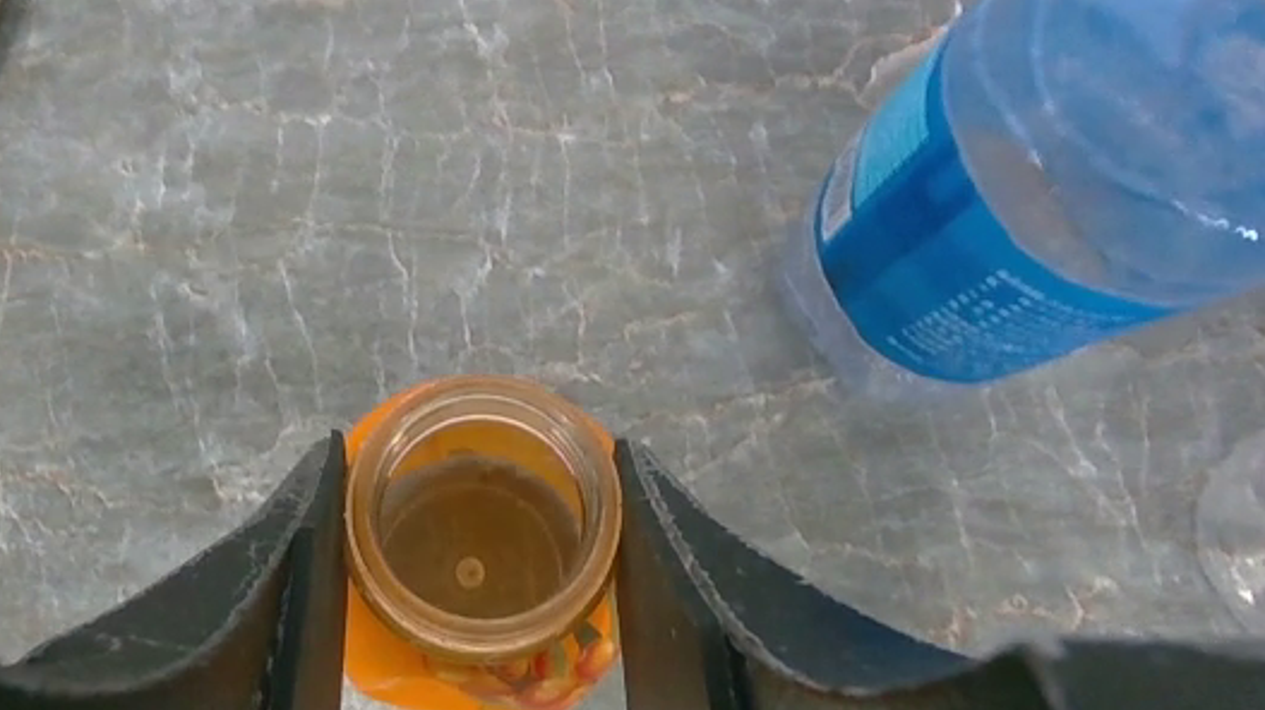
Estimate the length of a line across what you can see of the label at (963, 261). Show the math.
True span ≈ 5.5 cm
Edges: (857, 141), (1049, 359)
Span in the image = √((1049 − 857)² + (359 − 141)²) = 290 px
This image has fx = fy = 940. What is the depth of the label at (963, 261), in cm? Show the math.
Depth = focal length × true span ÷ span in the image = 940 × 5.5 ÷ 290 = 17.8 cm
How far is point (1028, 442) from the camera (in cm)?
24.5
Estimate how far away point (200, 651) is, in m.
0.073
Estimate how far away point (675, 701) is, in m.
0.096
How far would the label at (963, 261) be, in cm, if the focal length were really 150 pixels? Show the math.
Depth = focal length × true span ÷ span in the image = 150 × 5.5 ÷ 290 = 2.8 cm
